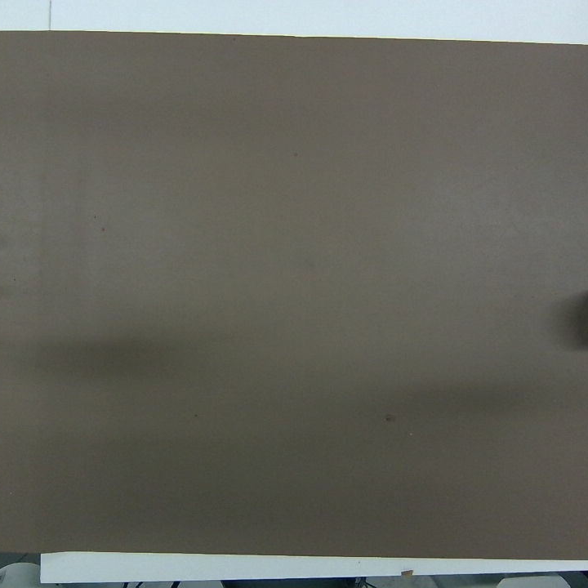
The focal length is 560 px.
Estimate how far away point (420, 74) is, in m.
0.88
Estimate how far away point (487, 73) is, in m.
0.89
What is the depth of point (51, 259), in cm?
84.8
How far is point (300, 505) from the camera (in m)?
0.83
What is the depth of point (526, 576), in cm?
89.9
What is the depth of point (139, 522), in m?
0.82
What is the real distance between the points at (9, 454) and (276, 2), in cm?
80.9
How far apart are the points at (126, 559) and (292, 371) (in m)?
0.37
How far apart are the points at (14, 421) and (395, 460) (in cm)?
57.0
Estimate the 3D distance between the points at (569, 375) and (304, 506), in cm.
44.7
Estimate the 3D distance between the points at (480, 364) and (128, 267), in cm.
55.7
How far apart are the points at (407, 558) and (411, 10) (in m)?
0.84
